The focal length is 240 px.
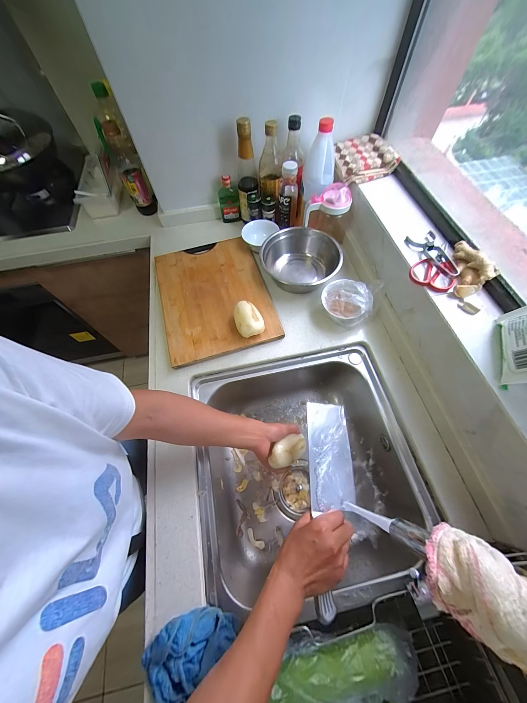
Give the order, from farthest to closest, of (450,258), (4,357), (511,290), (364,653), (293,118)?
(293,118)
(450,258)
(511,290)
(364,653)
(4,357)

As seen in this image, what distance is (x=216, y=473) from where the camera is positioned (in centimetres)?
65.0

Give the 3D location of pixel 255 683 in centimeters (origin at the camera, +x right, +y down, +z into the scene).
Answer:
(-0.8, 34.4, 25.1)

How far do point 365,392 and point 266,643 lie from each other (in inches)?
20.04

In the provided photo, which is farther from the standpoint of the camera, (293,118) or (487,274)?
(293,118)

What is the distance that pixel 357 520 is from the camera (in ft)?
1.357

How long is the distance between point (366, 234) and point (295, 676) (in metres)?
0.858

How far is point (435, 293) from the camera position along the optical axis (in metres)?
0.479

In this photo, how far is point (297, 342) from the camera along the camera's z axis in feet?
1.974

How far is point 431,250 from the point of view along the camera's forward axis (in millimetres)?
515

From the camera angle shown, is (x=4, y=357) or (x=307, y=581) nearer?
(x=4, y=357)

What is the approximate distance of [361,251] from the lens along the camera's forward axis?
2.203 ft

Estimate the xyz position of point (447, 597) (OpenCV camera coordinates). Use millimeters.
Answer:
(137, 183, 180)

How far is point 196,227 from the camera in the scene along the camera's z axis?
2.775 ft

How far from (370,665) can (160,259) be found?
3.121ft

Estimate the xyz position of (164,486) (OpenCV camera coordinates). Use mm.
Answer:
(-192, 262, 468)

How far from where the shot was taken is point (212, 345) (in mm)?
582

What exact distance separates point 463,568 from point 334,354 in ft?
1.484

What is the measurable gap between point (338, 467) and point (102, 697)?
4.675ft

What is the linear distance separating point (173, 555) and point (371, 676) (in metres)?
0.344

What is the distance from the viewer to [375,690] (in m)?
0.362

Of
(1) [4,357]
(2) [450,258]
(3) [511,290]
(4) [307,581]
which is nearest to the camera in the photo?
(1) [4,357]
